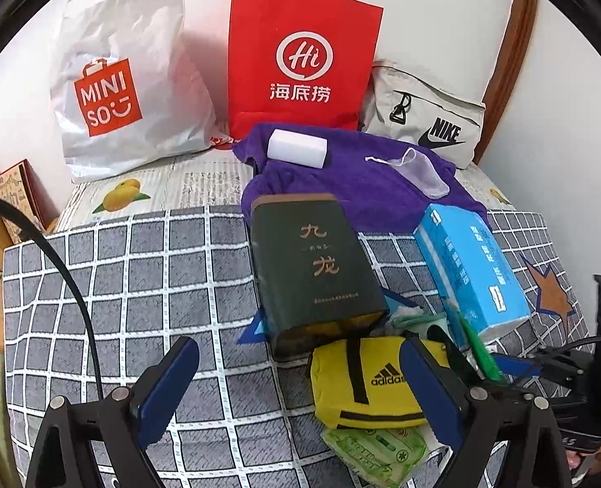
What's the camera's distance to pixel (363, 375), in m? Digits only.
0.158

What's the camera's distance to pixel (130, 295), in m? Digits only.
0.196

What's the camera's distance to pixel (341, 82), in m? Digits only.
0.357

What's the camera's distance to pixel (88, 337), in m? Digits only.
0.155

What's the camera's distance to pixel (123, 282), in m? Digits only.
0.201

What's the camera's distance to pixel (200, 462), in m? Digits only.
0.118

